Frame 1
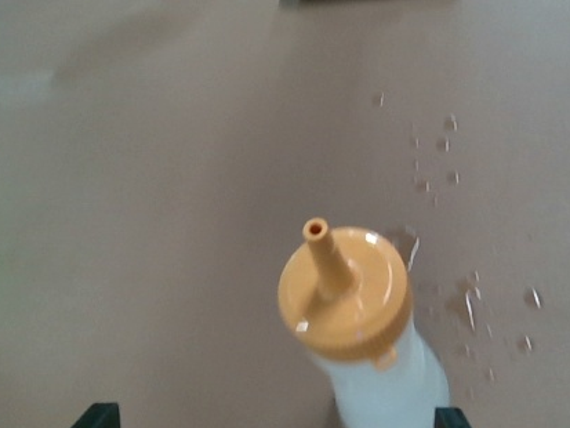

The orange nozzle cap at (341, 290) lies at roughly 206mm from the camera.
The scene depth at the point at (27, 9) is 791mm.
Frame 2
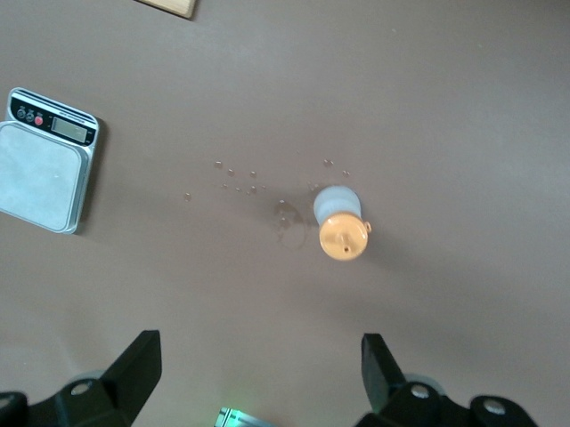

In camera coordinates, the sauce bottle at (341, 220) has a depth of 379mm.
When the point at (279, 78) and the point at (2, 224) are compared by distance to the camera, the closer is the point at (279, 78).
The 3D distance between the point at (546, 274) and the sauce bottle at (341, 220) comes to 383mm.
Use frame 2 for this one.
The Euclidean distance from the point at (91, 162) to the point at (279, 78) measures 323mm.
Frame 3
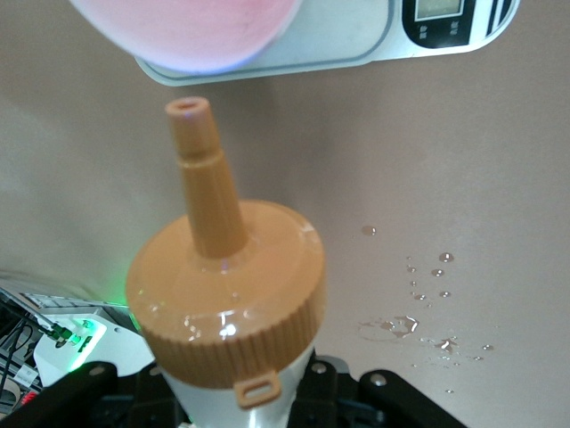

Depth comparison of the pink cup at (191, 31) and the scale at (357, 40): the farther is the scale.
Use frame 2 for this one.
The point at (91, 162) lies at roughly 541mm from the camera.
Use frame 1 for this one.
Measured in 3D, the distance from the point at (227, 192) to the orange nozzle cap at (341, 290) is 285mm.
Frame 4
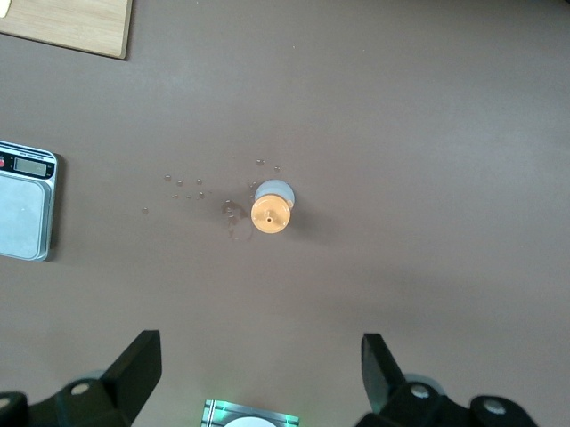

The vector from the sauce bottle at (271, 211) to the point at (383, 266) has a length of 289mm.
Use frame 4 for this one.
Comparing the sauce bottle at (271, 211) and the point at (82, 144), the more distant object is the point at (82, 144).
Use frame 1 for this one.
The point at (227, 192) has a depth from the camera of 477mm.
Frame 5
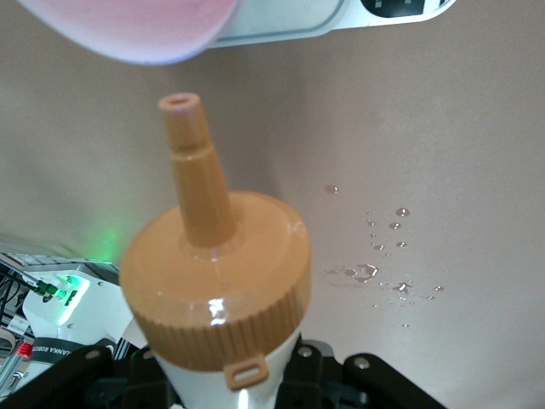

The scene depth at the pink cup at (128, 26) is 105mm.
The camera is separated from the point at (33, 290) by 600mm.
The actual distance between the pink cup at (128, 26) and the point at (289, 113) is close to 161mm.
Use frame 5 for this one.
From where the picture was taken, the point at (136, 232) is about 443mm away.
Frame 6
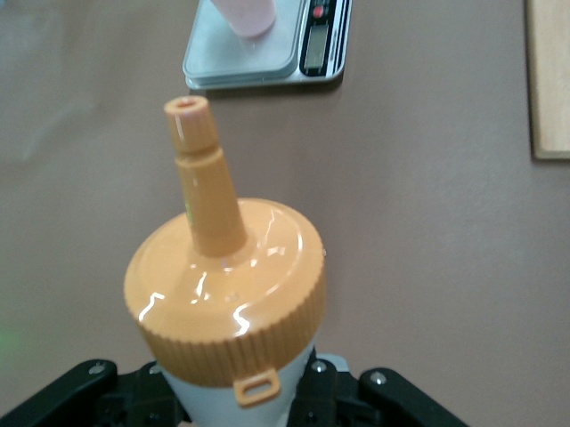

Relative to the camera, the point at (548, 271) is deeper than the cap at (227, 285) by 205mm.
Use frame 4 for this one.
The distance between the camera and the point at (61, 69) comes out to 589mm.
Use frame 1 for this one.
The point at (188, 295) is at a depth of 428mm.
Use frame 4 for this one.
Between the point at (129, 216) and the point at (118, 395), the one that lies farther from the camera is the point at (129, 216).
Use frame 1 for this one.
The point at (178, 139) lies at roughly 536mm from the camera.
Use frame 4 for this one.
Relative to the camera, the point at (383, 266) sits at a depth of 647mm.
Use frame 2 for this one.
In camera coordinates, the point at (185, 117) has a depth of 528mm.
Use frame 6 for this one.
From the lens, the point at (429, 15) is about 384mm away.
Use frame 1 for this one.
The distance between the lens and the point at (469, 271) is 367mm.
